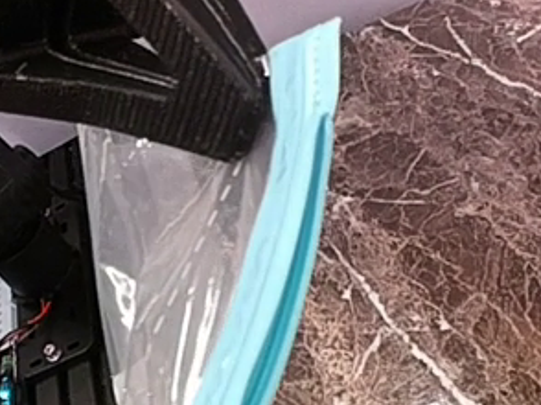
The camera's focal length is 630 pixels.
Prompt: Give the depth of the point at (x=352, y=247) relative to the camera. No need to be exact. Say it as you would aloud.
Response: four hundred forty-eight millimetres

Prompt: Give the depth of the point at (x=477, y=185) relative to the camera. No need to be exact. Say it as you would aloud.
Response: four hundred fifty-two millimetres

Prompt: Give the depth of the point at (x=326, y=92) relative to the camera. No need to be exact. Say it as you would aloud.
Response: eighty-nine millimetres

